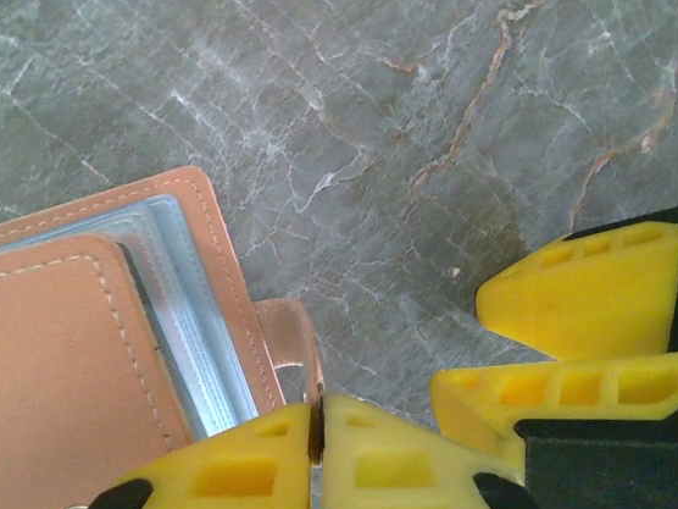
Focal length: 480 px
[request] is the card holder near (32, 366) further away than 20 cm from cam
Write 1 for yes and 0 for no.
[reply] 0
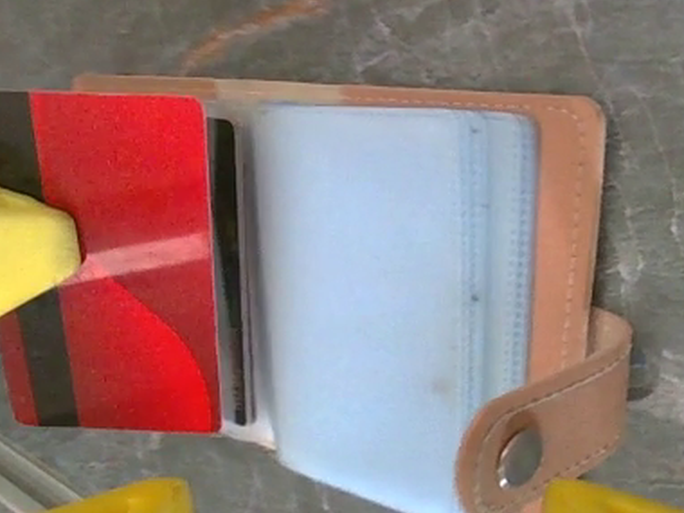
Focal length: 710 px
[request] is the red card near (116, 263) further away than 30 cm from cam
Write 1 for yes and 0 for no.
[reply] 0
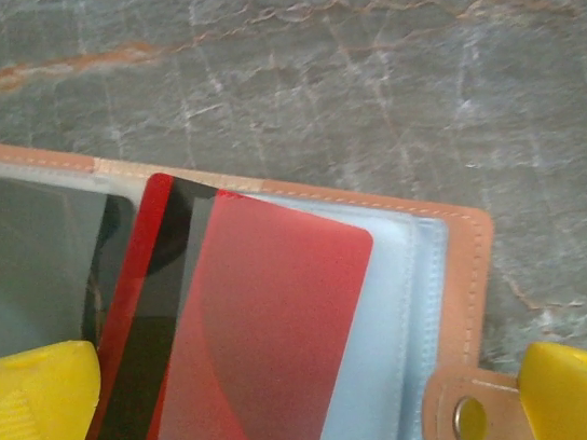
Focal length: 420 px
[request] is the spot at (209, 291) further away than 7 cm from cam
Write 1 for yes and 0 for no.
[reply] 1
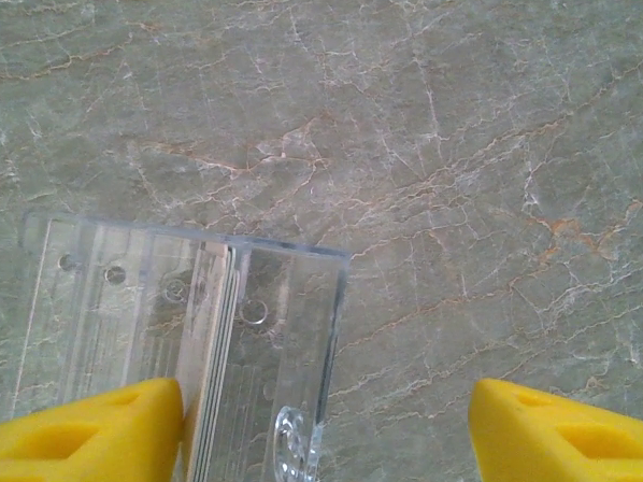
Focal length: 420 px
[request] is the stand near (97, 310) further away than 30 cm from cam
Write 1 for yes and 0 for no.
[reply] 0
